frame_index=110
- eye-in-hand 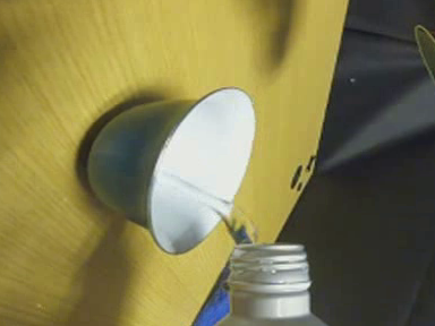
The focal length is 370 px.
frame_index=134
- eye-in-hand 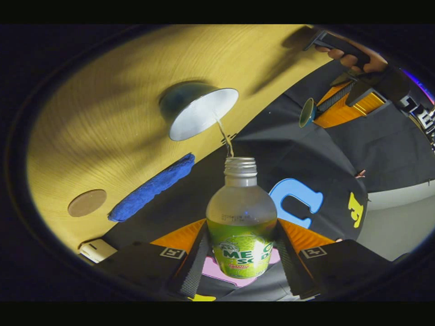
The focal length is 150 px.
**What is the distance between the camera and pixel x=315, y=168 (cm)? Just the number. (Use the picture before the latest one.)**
62.2

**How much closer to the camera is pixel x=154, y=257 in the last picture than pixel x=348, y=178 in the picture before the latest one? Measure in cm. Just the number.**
52.7

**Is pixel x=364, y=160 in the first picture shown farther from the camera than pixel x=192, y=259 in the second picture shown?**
Yep

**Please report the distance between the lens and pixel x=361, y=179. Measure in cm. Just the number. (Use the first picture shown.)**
57.6

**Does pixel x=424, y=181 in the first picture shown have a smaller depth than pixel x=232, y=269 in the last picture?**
Nope

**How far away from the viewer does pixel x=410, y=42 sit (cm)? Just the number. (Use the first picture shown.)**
53.6

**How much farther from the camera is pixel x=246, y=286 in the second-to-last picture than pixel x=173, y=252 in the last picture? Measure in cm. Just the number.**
3.6

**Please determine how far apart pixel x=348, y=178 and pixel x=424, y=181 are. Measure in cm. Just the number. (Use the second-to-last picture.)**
13.2

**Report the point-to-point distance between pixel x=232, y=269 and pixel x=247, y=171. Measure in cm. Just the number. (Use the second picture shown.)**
11.5

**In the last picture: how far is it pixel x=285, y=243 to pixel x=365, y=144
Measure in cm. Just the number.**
69.4

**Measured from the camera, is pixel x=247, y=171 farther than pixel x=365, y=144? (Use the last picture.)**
Nope

